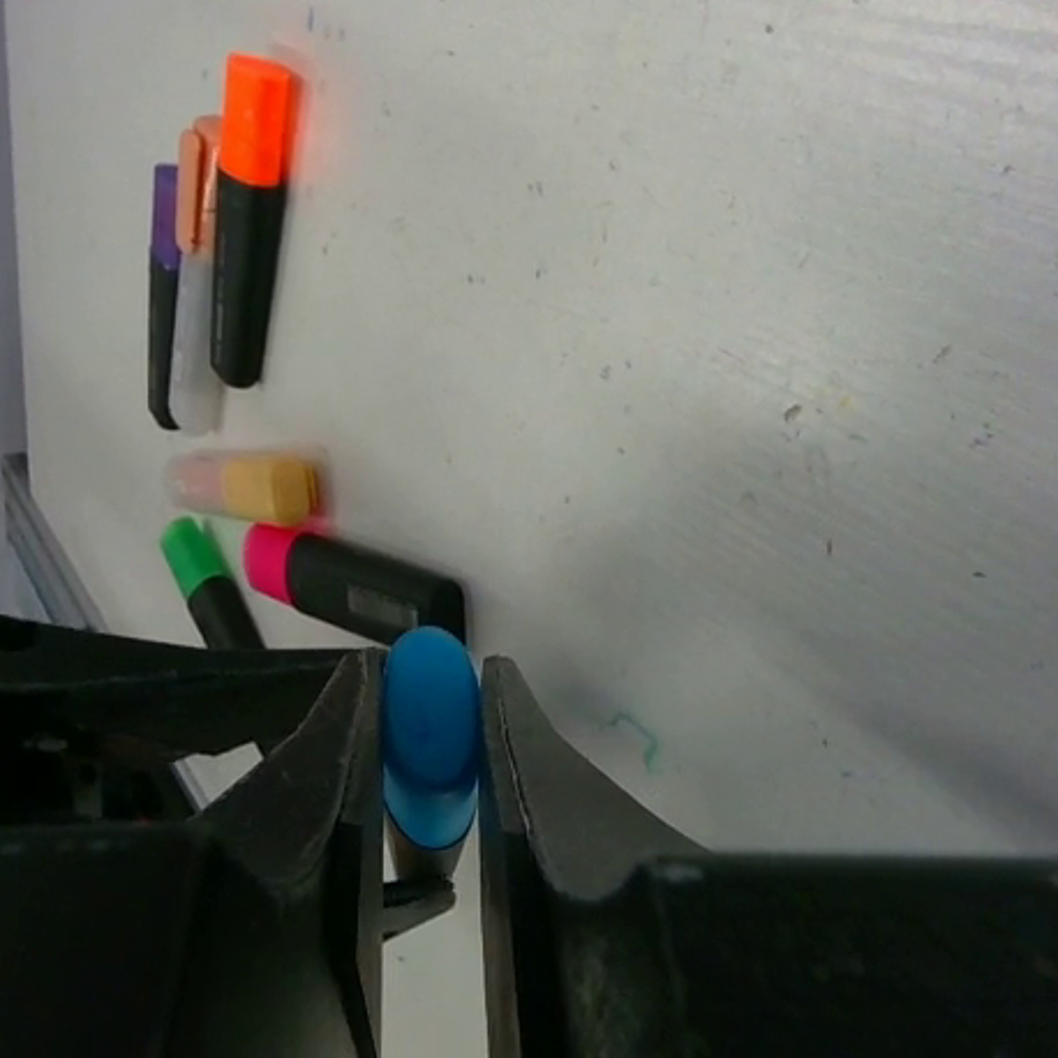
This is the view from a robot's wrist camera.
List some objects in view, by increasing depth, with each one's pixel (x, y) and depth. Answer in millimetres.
1. pink and black highlighter: [375, 597], 257 mm
2. orange and black highlighter: [259, 93], 263 mm
3. purple and black marker: [165, 252], 336 mm
4. orange capped clear pen: [195, 396], 347 mm
5. green and black marker: [192, 555], 374 mm

